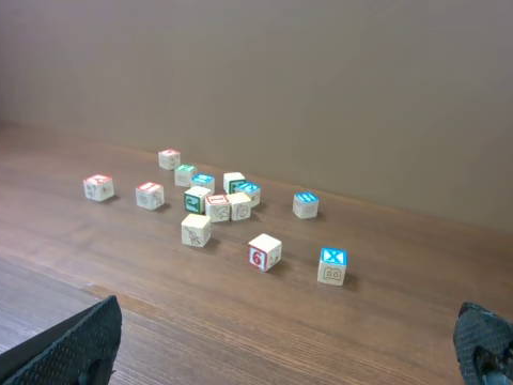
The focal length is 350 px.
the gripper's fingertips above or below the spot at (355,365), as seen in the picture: above
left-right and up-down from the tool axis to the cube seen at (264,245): left: 3 centimeters; down: 16 centimeters
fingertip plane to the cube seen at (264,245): 28 centimeters
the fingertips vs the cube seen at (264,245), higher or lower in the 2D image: lower
